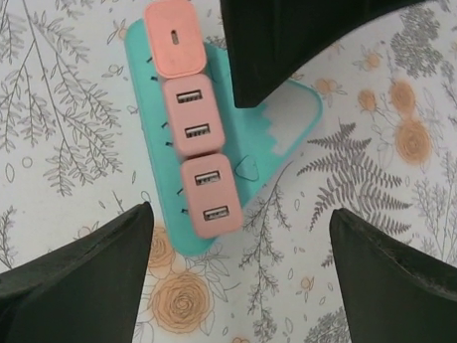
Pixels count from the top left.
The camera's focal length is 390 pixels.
<question>What's the z-distance of the plug located at 216,212 from the camera?</question>
<answer>199 mm</answer>
<question>Sideways distance, fingertips to the teal triangular socket?</question>
<answer>Right by 13 mm</answer>
<question>Say the depth of the teal triangular socket.</question>
<answer>248 mm</answer>
<question>how far sideways is the plug located at 216,212 from the tool tip</question>
<answer>Left by 13 mm</answer>
